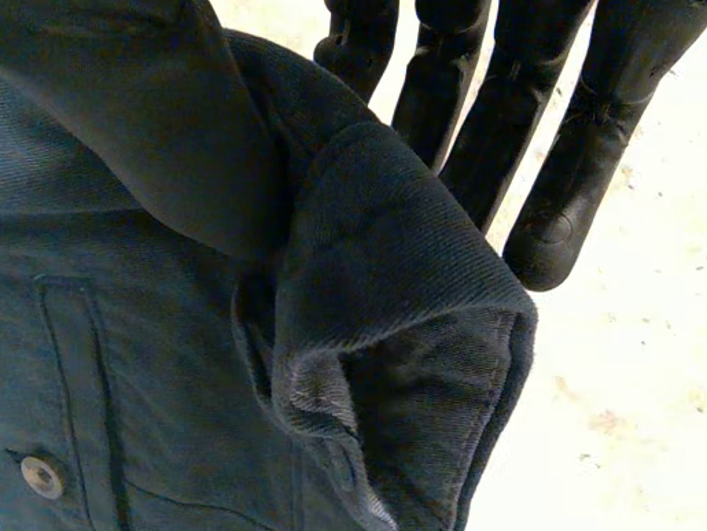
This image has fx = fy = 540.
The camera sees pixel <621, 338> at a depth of 651mm.
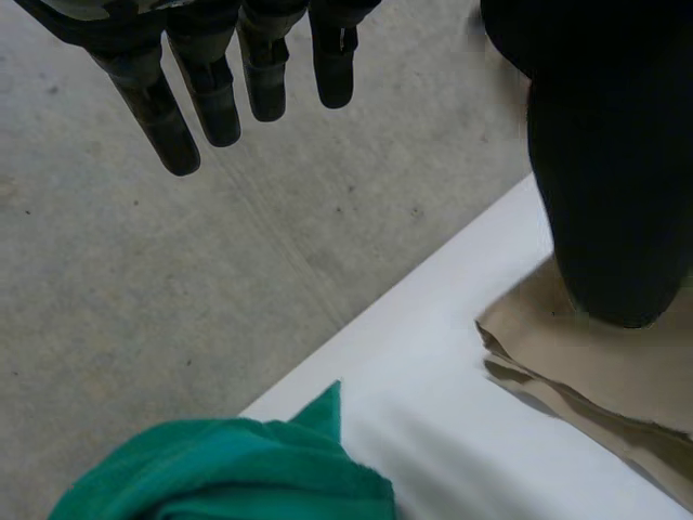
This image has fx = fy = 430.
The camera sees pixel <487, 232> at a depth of 635mm.
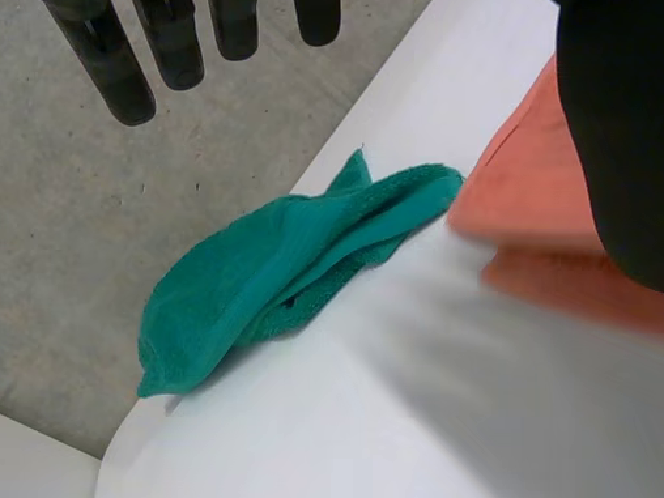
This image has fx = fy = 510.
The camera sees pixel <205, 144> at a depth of 642mm.
